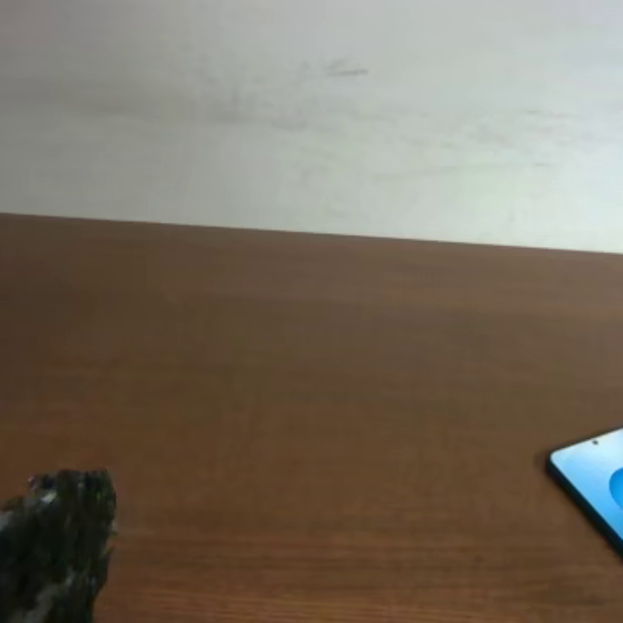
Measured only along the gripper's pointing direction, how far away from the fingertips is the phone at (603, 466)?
189 mm.
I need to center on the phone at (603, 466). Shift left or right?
Right.
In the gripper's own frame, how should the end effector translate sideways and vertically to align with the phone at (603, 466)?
Right 131 mm and down 157 mm.
